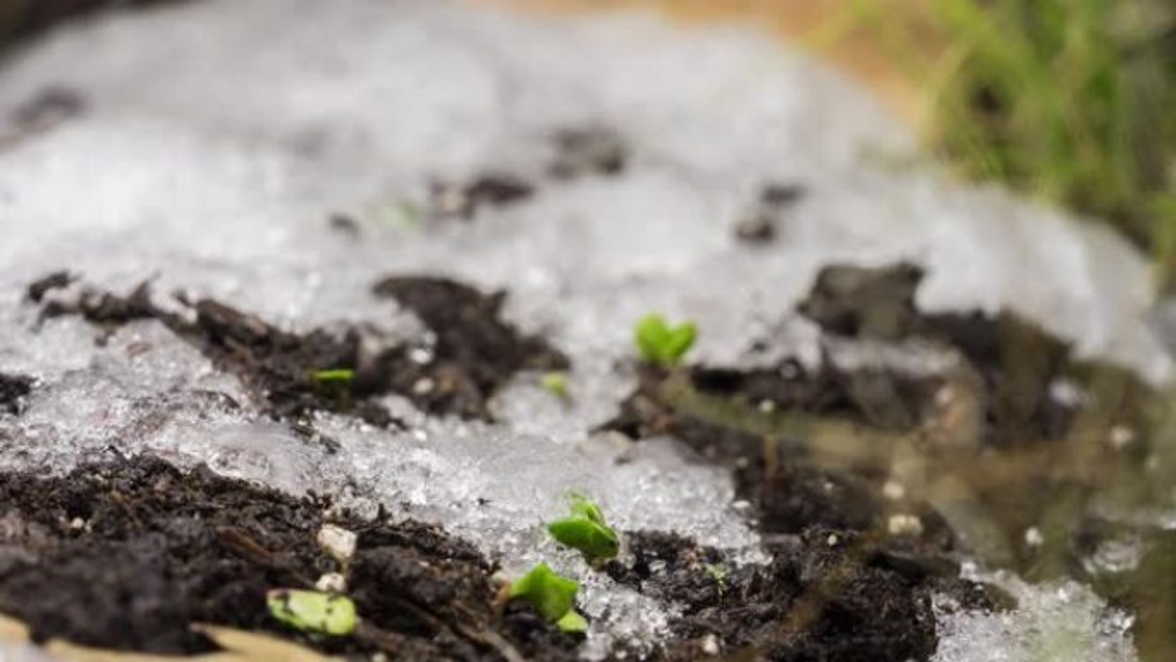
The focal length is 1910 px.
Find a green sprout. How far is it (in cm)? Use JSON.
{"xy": [313, 611], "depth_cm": 24.8}
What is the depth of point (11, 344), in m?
0.298
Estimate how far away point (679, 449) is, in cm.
31.5
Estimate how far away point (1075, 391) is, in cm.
35.0
